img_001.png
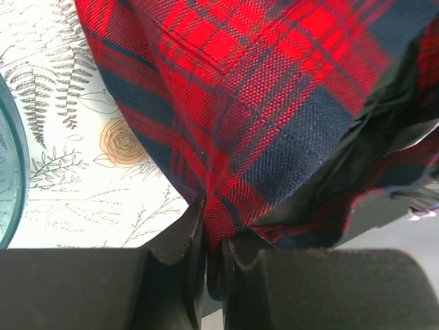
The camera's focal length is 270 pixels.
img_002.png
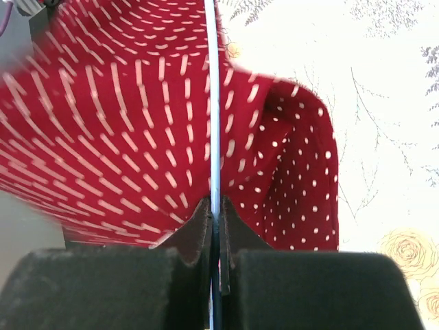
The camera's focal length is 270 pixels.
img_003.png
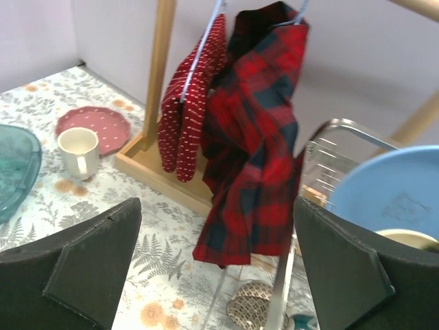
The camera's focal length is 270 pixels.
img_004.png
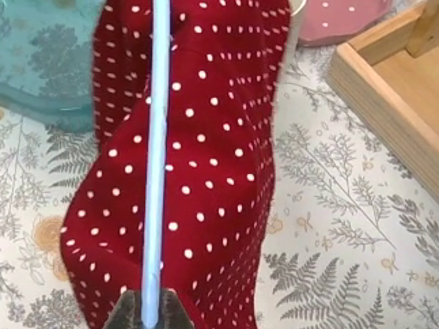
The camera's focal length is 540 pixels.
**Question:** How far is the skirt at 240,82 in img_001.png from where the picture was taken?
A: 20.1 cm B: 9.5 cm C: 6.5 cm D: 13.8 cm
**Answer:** B

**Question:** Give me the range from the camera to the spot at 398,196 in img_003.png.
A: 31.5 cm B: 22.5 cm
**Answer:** A

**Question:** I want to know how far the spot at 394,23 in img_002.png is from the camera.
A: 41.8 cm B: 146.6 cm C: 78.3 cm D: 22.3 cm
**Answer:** D

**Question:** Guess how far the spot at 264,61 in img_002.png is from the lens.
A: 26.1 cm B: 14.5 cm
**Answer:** A

